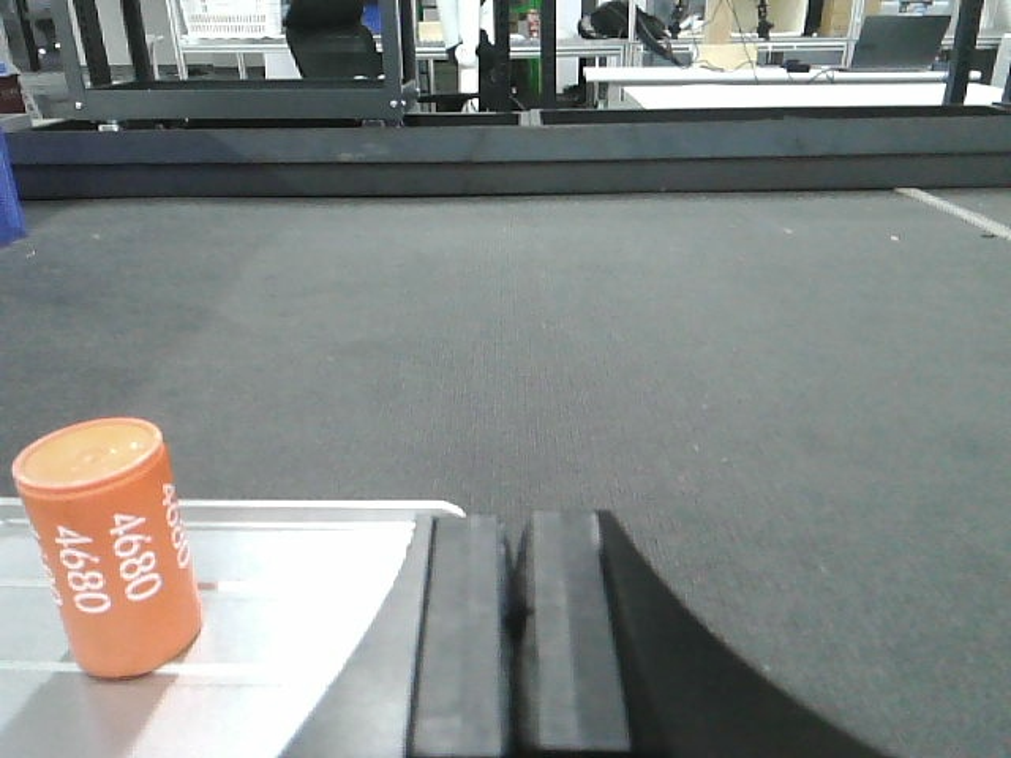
Question: Figure out the length of the orange capacitor located at [111, 545]. (in centimeters)
Answer: 9.3

